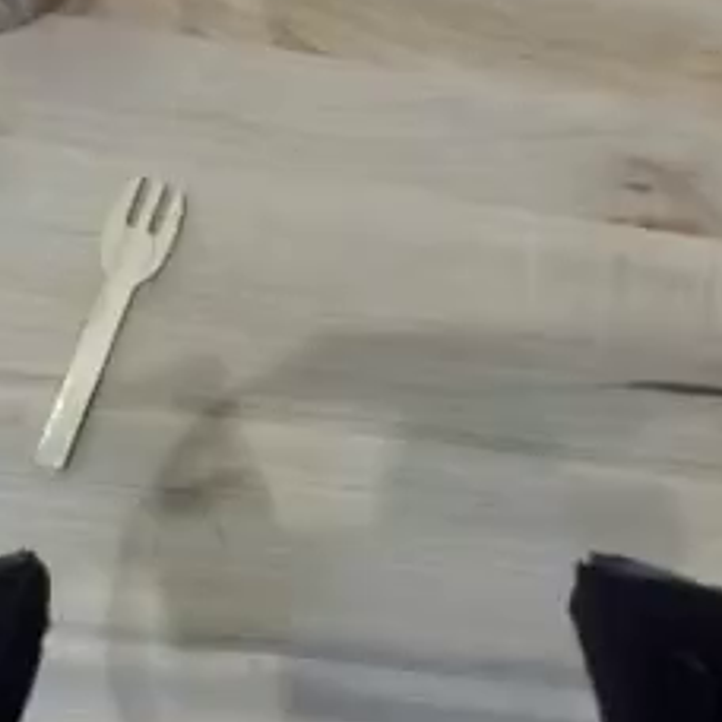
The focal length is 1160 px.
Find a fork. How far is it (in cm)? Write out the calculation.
Pixel: (147, 216)
Edge pixels: (62, 467), (157, 181)
Span in pixels = √((157 - 62)² + (467 - 181)²) = 301 px
Actual span ≈ 11.1 cm
Distance = focal length · actual span / span in pixels = 1160 · 11.1 / 301 = 42.8 cm
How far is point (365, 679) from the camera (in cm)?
44.7
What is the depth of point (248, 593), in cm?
44.2
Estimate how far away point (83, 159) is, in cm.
42.5
